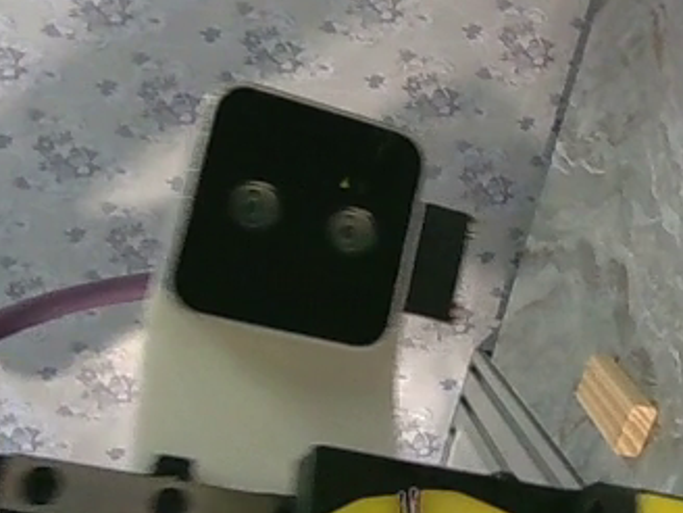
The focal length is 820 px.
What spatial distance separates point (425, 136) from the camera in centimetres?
65.1

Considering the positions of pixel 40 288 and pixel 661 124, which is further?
pixel 40 288

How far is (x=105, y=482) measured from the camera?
134 millimetres

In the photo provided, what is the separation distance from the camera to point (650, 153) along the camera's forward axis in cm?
46.9

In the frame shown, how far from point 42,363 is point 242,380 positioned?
545 millimetres

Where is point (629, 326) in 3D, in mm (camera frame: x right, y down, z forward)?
(164, 40, 451)

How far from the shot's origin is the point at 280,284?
0.152 metres

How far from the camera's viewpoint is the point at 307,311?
153 mm

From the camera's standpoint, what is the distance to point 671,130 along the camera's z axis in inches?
17.74

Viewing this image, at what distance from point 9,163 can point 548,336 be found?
16.43 inches

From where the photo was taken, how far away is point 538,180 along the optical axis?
66.9 cm

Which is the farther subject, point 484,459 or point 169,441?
point 484,459

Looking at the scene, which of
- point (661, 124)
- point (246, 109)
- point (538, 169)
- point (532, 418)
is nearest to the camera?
point (246, 109)

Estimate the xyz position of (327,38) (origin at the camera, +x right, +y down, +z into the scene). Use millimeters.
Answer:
(-10, -168, 626)

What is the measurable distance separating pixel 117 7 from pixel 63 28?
42mm

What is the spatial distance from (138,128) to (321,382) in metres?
0.508

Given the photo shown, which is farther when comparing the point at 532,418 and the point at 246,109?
the point at 532,418

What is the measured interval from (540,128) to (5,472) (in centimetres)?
58.7

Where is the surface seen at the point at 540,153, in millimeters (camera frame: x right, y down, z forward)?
(165, -85, 662)

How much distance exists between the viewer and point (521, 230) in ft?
2.223

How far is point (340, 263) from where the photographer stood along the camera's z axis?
15.4 cm

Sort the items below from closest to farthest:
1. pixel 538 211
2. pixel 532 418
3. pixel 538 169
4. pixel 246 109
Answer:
pixel 246 109 < pixel 532 418 < pixel 538 211 < pixel 538 169

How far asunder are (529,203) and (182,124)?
0.288 m
